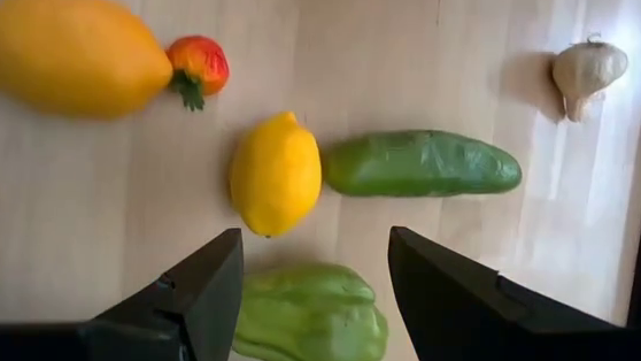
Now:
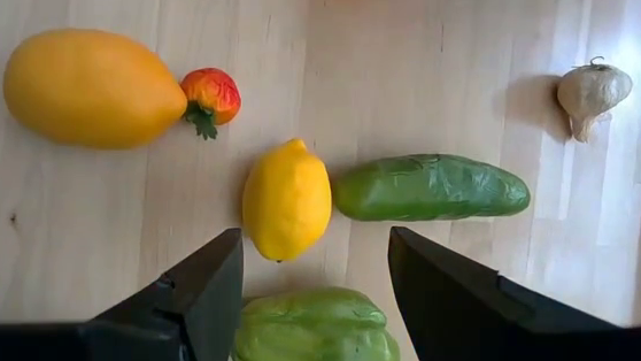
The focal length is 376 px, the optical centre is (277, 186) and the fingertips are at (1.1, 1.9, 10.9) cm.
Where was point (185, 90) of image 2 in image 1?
[171, 58]
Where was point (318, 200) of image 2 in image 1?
[308, 176]
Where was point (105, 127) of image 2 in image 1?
[86, 93]
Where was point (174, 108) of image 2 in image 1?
[159, 77]
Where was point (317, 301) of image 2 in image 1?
[306, 277]
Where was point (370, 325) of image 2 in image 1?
[359, 301]
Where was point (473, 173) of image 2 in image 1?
[466, 149]
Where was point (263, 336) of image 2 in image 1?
[251, 311]
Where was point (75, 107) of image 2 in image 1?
[53, 72]
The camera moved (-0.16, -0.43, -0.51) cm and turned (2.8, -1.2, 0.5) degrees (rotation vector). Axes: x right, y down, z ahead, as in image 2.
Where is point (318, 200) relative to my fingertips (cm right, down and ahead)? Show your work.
Match in image 1: (308, 176)
Lens distortion: small
Without the rotation = (308, 176) rotated by (-2.8, 1.2, -0.5) degrees = (316, 194)
Disparity in y = 194 - 200 = -6 px, too small to triangulate
Estimated depth ≈ 20.9 cm
Right of the camera = (x - centre x) · depth / focal length = (318 - 277) · 20.9 / 376 = 2.3 cm
Down from the camera = (y - centre y) · depth / focal length = (200 - 186) · 20.9 / 376 = 0.8 cm
Offset = (right, down, depth) - fingertips = (2.3, 0.8, 20.9) - (1.1, 1.9, 10.9) = (1.2, -1.1, 10.0) cm
If I closed now, would that point be between the fingertips? no
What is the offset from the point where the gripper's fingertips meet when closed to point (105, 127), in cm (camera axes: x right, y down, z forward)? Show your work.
Match in image 1: (86, 93)
Lens distortion: small
Without the rotation = (86, 93) rotated by (-2.8, 1.2, -0.5) degrees = (97, 115)
Disparity in y = 115 - 127 = -12 px
Pixels from centre = 115 - 186 = -71 px
Depth = (focal length · move down - pixels from centre · move ahead) / disparity = (376 · (-0.43) - (-71) · (-0.51)) / (-12) = (-161.68 - 36.21) / (-12) = -197.89 / (-12) = 16.5 cm
Right of the camera = (x - centre x) · depth / focal length = (105 - 277) · 16.5 / 376 = -7.5 cm
Down from the camera = (y - centre y) · depth / focal length = (127 - 186) · 16.5 / 376 = -2.6 cm
Offset = (right, down, depth) - fingertips = (-7.5, -2.6, 16.5) - (1.1, 1.9, 10.9) = (-8.6, -4.5, 5.6) cm
If I closed now, would that point be between the fingertips? no
